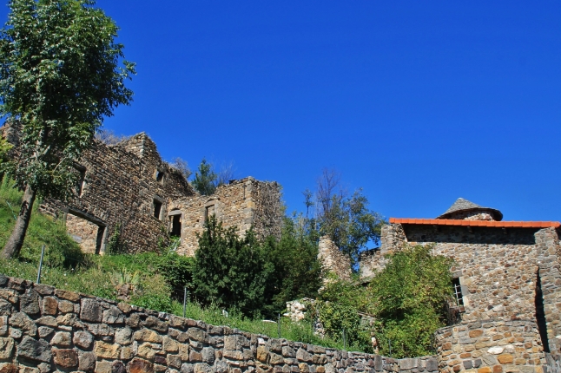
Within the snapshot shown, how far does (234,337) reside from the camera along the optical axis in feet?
31.7

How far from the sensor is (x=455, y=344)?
36.5 ft

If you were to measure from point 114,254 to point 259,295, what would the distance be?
7291mm

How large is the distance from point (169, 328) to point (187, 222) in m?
15.1

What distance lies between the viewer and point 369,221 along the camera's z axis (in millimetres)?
30056

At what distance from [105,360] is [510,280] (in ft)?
45.1

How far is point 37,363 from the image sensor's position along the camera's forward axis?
22.2 feet

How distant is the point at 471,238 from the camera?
60.4 ft

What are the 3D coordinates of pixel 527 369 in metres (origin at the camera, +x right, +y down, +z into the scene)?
(4.70, 3.50, 10.08)

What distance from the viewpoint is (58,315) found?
23.6ft

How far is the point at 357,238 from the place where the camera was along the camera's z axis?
97.6 ft

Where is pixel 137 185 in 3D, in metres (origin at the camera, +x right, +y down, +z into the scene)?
(-6.03, -0.05, 22.60)

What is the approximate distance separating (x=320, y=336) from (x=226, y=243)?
3.91m

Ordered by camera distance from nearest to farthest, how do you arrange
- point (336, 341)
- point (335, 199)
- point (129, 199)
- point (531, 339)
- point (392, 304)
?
point (531, 339) < point (336, 341) < point (392, 304) < point (129, 199) < point (335, 199)

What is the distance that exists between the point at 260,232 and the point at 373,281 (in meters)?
6.13

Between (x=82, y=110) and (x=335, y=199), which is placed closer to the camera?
(x=82, y=110)

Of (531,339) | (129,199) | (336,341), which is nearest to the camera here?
(531,339)

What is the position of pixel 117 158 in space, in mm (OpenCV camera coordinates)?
(-6619, -1147, 21778)

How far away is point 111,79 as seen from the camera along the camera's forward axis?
14.9 m

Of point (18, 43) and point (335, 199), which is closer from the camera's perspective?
point (18, 43)

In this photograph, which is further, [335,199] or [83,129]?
[335,199]

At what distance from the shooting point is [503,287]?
56.3ft

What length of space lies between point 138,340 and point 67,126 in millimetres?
7607
